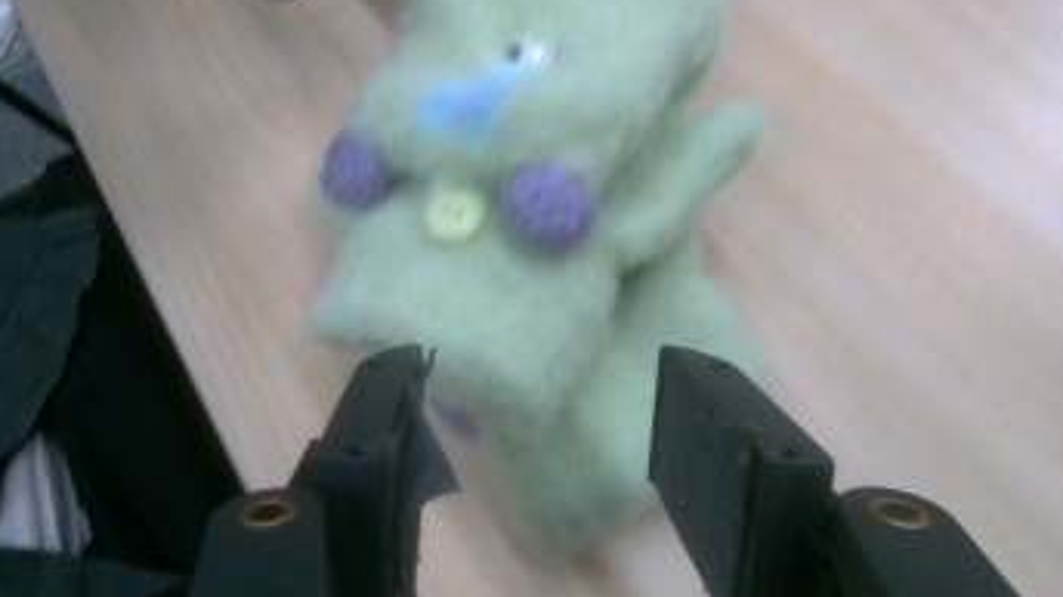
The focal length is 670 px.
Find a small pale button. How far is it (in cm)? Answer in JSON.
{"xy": [458, 205], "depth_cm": 12.7}
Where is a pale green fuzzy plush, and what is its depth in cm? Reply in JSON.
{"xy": [545, 323], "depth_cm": 12.1}
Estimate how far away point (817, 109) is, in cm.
17.9
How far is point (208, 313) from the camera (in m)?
0.17
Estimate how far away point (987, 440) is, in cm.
14.0
